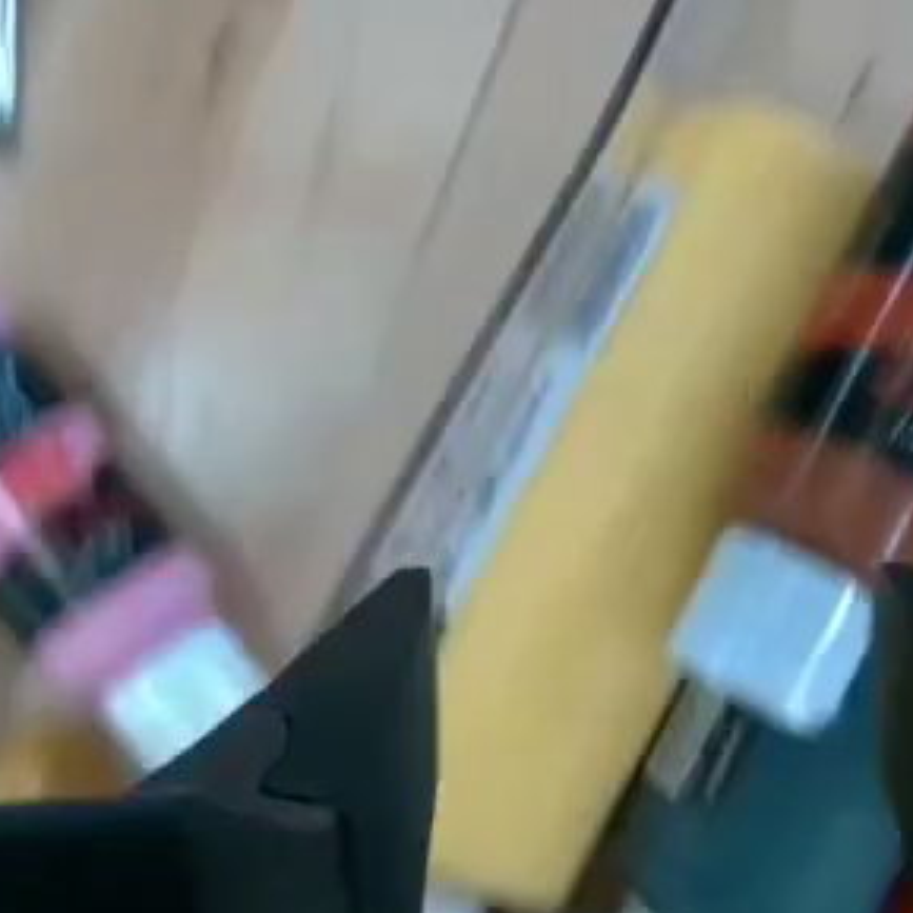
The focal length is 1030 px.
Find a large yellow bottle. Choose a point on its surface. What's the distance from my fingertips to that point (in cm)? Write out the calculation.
Where the fingertips would meet: pixel (648, 627), depth ≈ 11.0 cm
Large yellow bottle: pixel (611, 472), depth ≈ 16.6 cm
Ahead = object depth - fingertip depth = 16.6 - 11.0 = 5.6 cm
Right of the fingertips ≈ -0.1 cm
Down from the fingertips ≈ -1.5 cm
Total distance = sqrt(ahead^2 + right^2 + down^2) = sqrt(5.6^2 + (-0.1)^2 + (-1.5)^2) = 5.8 cm
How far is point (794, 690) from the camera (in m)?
0.140
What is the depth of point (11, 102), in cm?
21.0
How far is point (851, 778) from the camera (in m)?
0.163
